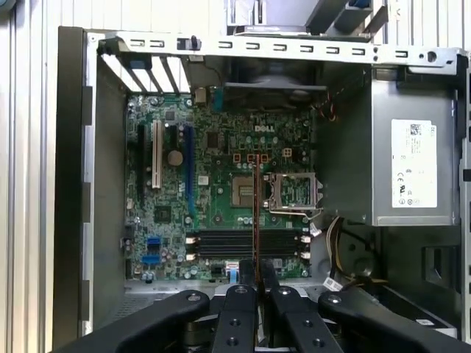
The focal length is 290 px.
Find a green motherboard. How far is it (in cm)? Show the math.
Location: (202, 195)
Edges: (217, 279), (219, 113)
Apparent span = √((219 - 217)² + (279 - 113)²) = 166 px
Actual span ≈ 22.2 cm
Distance = focal length × actual span / apparent span = 290 × 22.2 / 166 = 38.8 cm
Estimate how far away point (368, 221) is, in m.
0.26
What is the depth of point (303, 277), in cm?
39.9
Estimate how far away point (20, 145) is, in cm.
37.9
